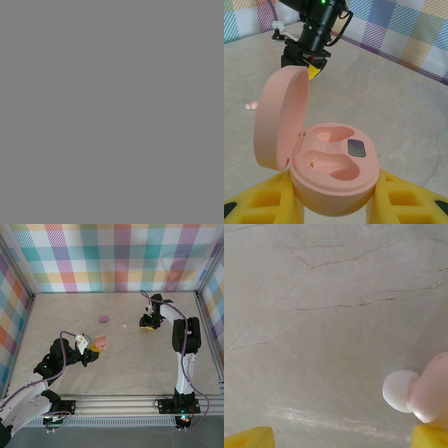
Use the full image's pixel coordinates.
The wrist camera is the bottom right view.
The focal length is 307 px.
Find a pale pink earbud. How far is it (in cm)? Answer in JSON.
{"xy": [443, 388], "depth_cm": 8.6}
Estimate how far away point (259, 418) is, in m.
0.124
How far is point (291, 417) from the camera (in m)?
0.118
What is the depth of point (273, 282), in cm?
10.2
